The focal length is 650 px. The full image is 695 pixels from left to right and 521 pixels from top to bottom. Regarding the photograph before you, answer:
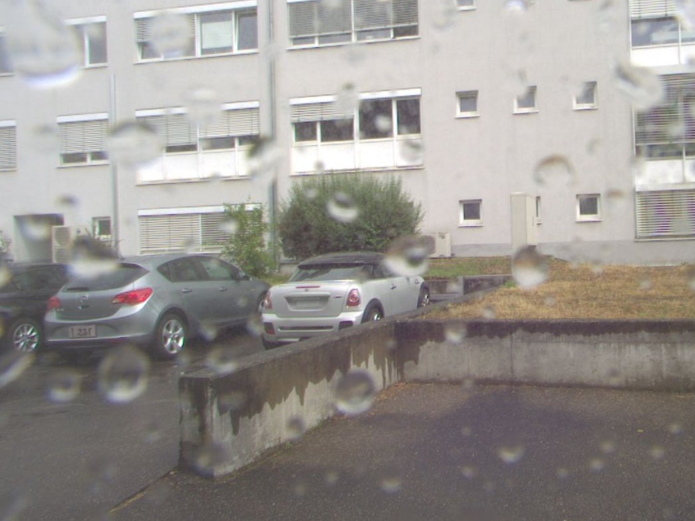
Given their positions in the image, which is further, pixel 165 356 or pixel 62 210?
pixel 62 210

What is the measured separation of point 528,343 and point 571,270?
8662 millimetres

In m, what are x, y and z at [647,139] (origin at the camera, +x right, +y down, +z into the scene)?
(8.44, -3.28, 17.26)

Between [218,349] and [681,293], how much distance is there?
7.10 m

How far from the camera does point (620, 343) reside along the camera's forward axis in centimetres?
602

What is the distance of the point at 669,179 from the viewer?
16834mm

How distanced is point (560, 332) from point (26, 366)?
7.72 meters

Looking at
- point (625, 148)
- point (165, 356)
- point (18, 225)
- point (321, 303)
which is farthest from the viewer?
point (18, 225)

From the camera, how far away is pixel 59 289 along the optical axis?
1010 centimetres

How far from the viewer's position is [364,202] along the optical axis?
49.0 feet

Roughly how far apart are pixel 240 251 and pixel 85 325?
925 cm

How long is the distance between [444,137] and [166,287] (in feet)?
36.1

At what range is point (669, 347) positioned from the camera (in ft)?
19.1

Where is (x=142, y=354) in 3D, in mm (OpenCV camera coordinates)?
(-3022, 1363, 10646)

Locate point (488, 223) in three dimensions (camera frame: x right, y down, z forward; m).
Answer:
(4.10, -1.01, 18.53)

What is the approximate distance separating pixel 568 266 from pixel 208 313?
8.62m

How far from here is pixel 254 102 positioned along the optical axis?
20949mm

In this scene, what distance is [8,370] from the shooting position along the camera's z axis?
993cm

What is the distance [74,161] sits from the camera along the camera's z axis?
24.3 m

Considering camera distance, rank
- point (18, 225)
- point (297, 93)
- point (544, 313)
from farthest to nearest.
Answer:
point (18, 225), point (297, 93), point (544, 313)

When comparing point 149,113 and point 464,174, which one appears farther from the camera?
point 149,113

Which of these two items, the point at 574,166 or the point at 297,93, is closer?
the point at 574,166

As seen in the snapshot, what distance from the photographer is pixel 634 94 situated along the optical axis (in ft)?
55.9
